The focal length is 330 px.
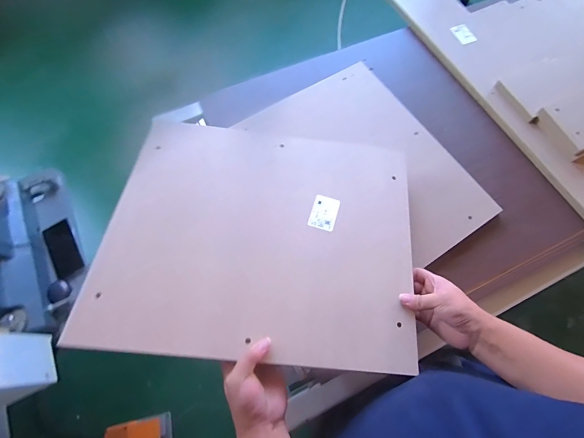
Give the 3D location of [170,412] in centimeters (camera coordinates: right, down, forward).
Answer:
(-46.2, 75.1, 132.6)

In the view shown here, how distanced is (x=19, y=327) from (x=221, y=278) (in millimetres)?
614

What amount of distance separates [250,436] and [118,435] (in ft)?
3.539

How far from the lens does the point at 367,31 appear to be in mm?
1957

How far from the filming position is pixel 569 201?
0.622 m

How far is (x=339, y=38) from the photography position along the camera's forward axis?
2.039 meters

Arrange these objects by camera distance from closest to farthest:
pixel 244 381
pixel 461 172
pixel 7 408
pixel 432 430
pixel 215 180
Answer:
pixel 432 430, pixel 244 381, pixel 215 180, pixel 461 172, pixel 7 408

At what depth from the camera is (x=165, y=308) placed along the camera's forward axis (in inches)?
18.32

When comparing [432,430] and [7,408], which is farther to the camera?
[7,408]

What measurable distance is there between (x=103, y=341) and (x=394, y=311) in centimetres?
38.4

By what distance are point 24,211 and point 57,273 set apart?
197mm

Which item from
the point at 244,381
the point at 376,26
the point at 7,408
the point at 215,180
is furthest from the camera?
the point at 376,26

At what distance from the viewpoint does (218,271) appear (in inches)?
19.55

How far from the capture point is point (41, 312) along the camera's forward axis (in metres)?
0.852

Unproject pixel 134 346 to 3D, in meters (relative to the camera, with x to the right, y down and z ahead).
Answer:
(-0.195, 0.160, 0.433)

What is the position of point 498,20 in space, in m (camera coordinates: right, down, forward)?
(0.593, -0.570, 0.885)

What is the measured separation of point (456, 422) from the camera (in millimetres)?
269

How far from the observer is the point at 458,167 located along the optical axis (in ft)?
2.086

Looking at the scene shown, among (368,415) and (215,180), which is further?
(215,180)

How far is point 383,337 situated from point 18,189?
1.043 meters

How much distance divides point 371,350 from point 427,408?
4.91 inches

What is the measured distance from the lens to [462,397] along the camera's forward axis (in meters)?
0.302
